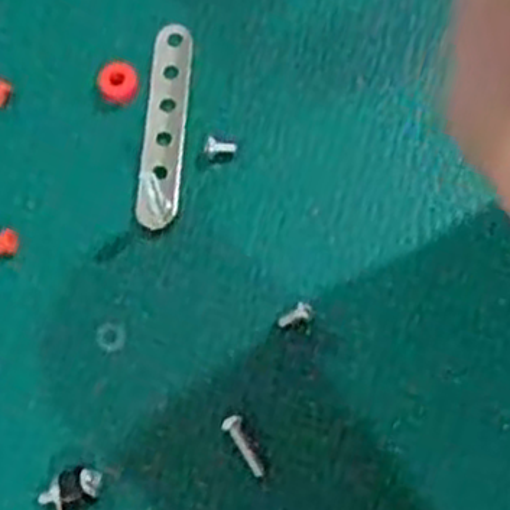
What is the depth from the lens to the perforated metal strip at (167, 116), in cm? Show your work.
Edge pixels: (177, 24), (154, 233)
Physical span across the line of sight ≈ 5.5 cm
Span in the image = √((177 - 154)² + (233 - 24)²) = 210 px
Focal length ≈ 1030 px
Distance = focal length × physical span / span in the image = 1030 × 5.5 / 210 = 27.0 cm
